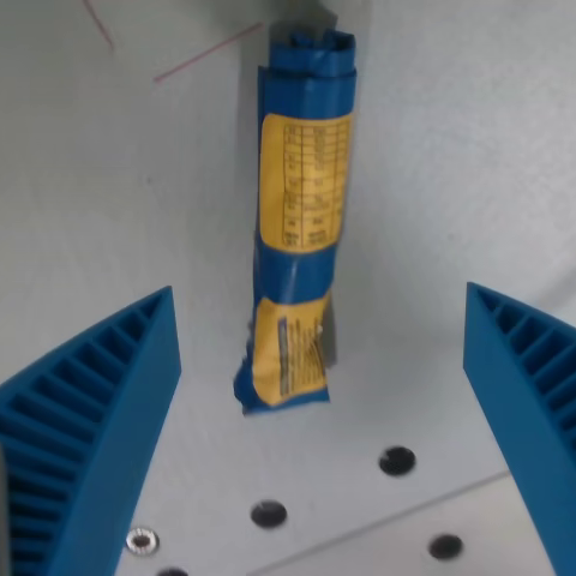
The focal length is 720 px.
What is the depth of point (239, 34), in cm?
26.8
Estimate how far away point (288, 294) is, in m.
0.275
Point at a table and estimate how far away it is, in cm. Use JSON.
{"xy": [479, 156], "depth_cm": 29.1}
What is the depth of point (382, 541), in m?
0.378
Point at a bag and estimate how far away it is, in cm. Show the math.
Pixel: (303, 216)
Endpoints: (281, 408), (311, 29)
Size in the image = √((311 − 281)² + (408 − 29)²) = 380 px
Real size ≈ 15.0 cm
Distance from the camera = focal length × real size / size in the image = 720 × 15.0 / 380 = 28.4 cm
